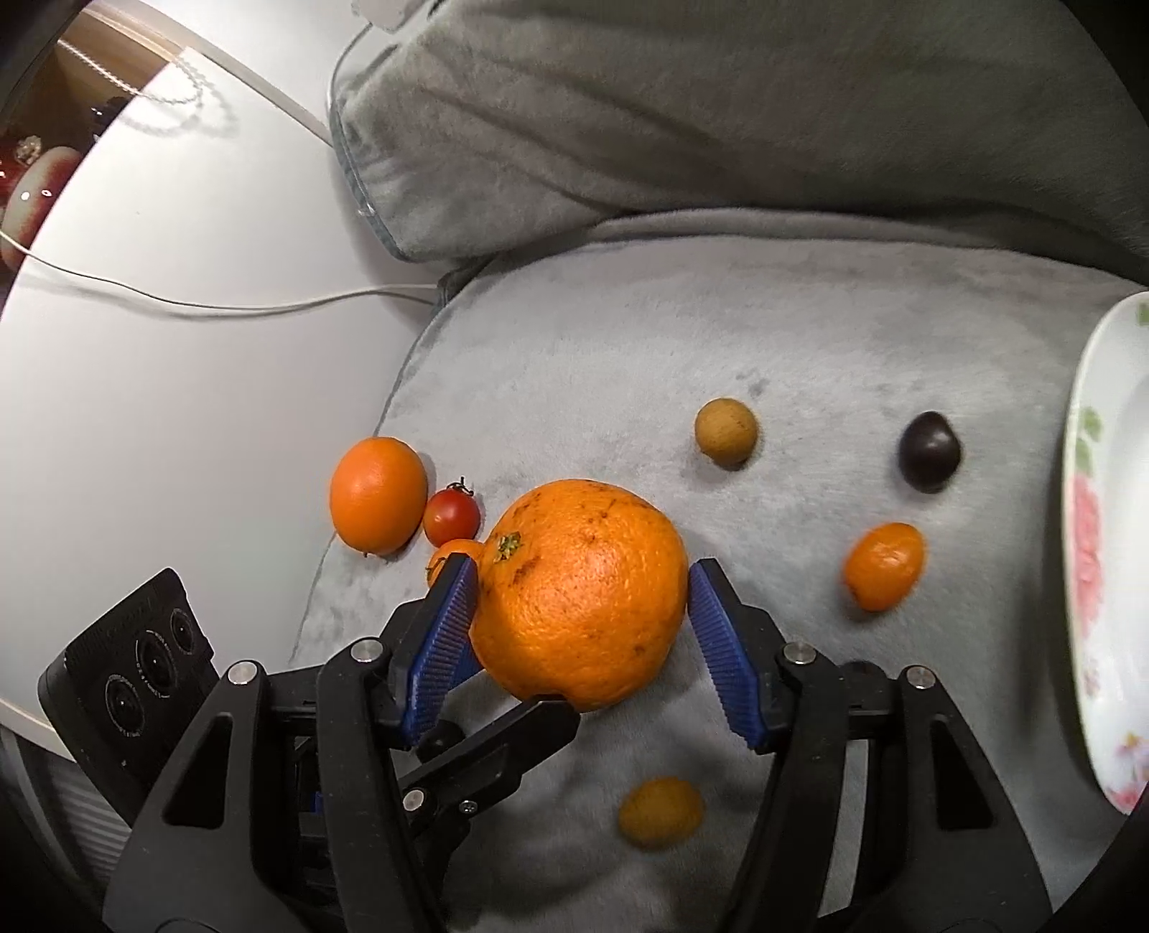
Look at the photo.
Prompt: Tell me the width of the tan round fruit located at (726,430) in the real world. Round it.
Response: 1 in.

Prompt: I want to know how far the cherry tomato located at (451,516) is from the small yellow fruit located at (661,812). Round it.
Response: 7 in.

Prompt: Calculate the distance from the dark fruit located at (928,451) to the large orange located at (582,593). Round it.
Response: 4 in.

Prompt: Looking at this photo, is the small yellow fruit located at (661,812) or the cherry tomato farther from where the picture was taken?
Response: The cherry tomato.

